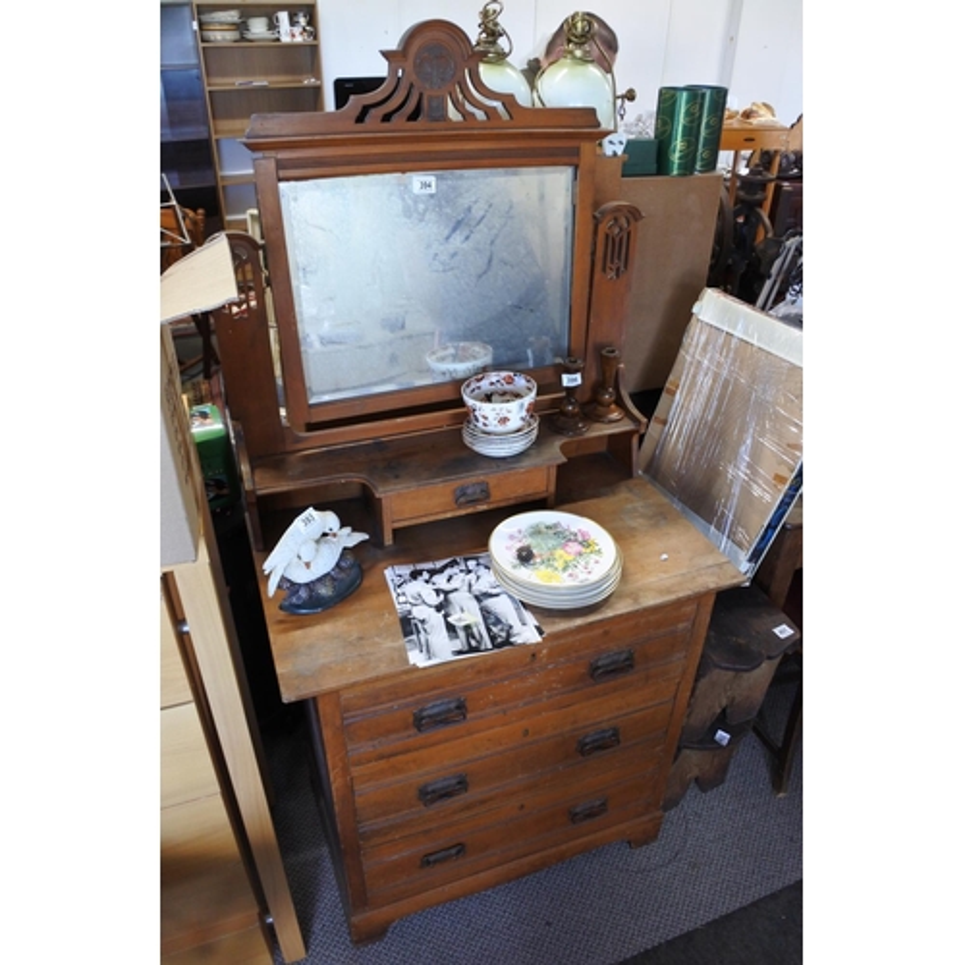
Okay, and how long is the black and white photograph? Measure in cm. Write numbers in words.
Twenty-six centimetres

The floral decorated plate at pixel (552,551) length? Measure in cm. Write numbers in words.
Twenty-two centimetres

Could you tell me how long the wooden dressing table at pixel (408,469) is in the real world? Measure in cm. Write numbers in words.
One hundred forty-nine centimetres

